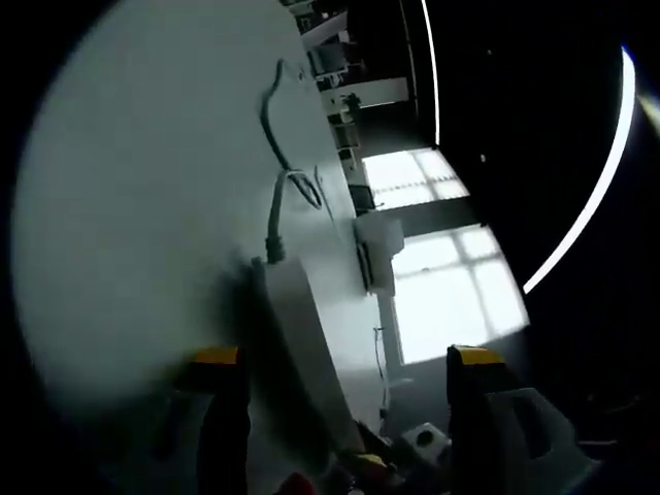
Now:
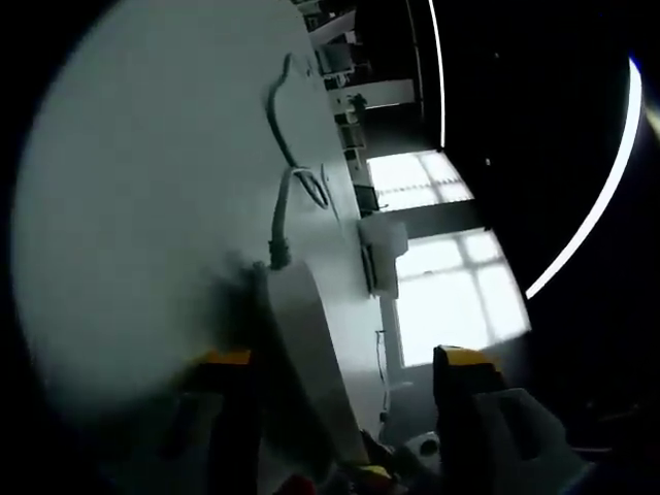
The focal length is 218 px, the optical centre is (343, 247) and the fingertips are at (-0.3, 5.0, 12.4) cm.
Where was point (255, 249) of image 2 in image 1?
[253, 246]
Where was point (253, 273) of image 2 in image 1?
[251, 270]
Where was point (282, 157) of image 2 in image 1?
[275, 160]
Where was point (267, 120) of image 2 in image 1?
[261, 125]
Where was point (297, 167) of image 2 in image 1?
[291, 170]
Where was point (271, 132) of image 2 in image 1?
[265, 137]
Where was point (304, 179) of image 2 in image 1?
[298, 181]
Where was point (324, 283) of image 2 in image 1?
[319, 283]
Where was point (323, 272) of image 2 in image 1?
[318, 273]
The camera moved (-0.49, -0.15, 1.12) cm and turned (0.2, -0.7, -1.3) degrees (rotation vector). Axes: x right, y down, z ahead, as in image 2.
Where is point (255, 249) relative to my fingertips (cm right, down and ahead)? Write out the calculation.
Match in image 1: (253, 246)
Lens distortion: small
Without the rotation = (253, 246) rotated by (-0.2, 0.7, 1.3) degrees = (256, 245)
Parallax in y = 245 - 249 = -4 px, too small to triangulate
Estimated depth ~ 14.4 cm
Right of the camera ~ -6.2 cm
Down from the camera ~ 0.1 cm
From the fingertips = (right, down, depth) - fingertips = (-6.2, 0.1, 14.4) - (-0.3, 5.0, 12.4) = (-5.9, -4.9, 2.0) cm
Would closing now pinch that exact spot? no
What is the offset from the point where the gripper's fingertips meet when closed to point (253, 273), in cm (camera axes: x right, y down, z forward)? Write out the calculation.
Match in image 1: (251, 270)
Lens distortion: small
Without the rotation = (251, 270) rotated by (-0.2, 0.7, 1.3) degrees = (254, 269)
Parallax in y = 269 - 273 = -4 px, too small to triangulate
Estimated depth ~ 13.6 cm
Right of the camera ~ -6.1 cm
Down from the camera ~ 1.8 cm
From the fingertips = (right, down, depth) - fingertips = (-6.1, 1.8, 13.6) - (-0.3, 5.0, 12.4) = (-5.8, -3.2, 1.2) cm
Would closing now pinch that exact spot? no
